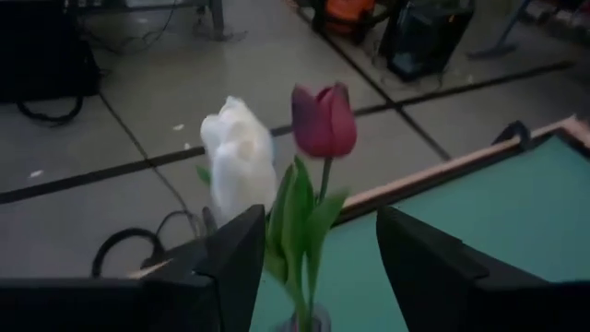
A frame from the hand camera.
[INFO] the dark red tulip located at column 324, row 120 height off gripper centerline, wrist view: 2.4 cm up
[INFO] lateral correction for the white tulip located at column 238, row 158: left
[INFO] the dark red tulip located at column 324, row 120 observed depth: 16.7 cm
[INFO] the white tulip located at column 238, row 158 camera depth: 13.1 cm
